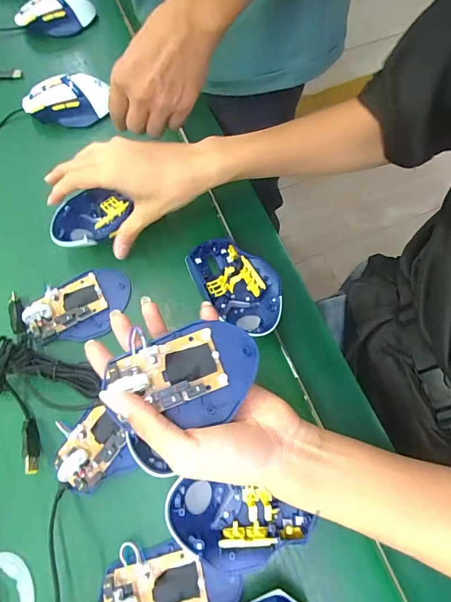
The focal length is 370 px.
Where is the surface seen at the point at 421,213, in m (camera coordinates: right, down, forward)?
(0.673, -0.302, 1.241)

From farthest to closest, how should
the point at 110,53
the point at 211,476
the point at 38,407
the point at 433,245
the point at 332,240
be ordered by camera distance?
the point at 332,240
the point at 110,53
the point at 38,407
the point at 433,245
the point at 211,476

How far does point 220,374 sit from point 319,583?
0.647ft

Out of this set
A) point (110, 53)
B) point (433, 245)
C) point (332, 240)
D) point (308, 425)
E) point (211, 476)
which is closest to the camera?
point (211, 476)

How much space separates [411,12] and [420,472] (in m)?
2.63

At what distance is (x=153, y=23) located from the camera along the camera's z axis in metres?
0.31

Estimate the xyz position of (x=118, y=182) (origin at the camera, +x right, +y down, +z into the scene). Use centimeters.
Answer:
(-9.8, -11.0, 33.6)

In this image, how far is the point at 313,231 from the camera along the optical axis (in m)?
1.27

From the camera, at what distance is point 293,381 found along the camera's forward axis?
0.38 metres

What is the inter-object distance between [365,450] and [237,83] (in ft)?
1.39

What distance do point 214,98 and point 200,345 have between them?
36.5 centimetres

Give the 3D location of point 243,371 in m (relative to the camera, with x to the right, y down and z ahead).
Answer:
(0.013, 0.051, 0.283)

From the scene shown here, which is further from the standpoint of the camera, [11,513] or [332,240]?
[332,240]

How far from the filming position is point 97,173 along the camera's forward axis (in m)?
0.34

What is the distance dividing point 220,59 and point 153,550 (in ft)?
1.63

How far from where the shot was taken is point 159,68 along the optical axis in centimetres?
33.5

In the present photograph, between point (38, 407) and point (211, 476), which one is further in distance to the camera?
point (38, 407)

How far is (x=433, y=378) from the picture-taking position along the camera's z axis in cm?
34.4

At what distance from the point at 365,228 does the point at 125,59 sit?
1100 millimetres

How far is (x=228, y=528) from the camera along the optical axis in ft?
1.05

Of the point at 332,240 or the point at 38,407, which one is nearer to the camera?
the point at 38,407

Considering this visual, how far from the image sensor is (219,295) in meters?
0.39

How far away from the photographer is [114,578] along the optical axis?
1.039 feet
